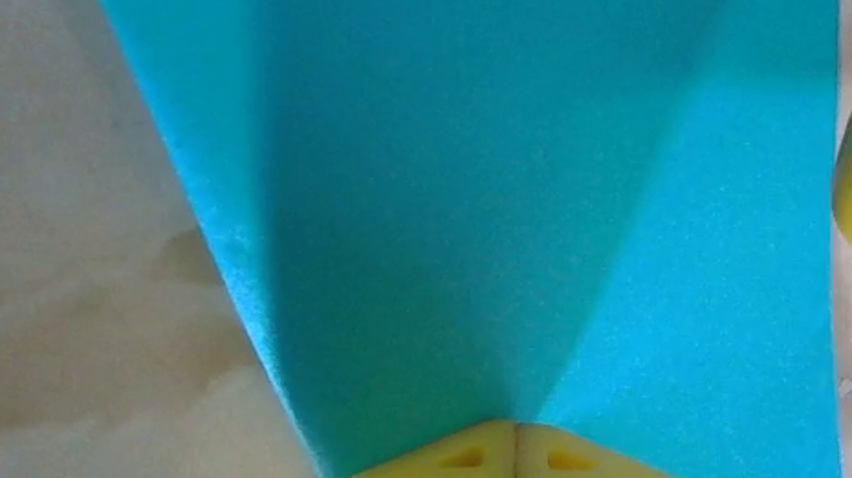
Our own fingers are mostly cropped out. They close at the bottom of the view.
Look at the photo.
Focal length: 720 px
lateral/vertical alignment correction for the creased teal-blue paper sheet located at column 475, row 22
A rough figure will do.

Left by 4 mm; up by 56 mm

